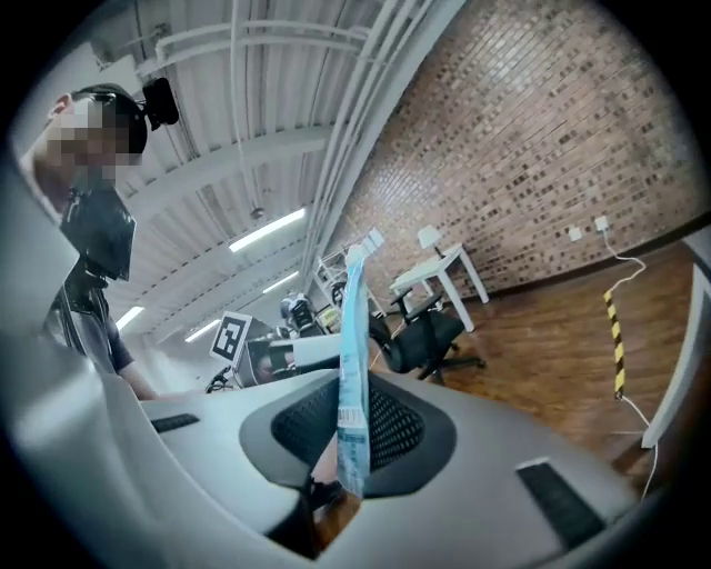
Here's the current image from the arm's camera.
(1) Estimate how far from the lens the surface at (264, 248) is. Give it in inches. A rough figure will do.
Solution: roughly 141 inches
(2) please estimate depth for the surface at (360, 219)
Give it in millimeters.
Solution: roughly 2657 millimeters
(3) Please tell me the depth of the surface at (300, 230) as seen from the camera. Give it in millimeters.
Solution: roughly 3913 millimeters
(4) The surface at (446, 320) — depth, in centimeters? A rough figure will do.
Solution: roughly 103 centimeters
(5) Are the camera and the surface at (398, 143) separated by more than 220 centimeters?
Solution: no
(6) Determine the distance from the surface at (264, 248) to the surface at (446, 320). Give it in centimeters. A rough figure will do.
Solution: roughly 388 centimeters
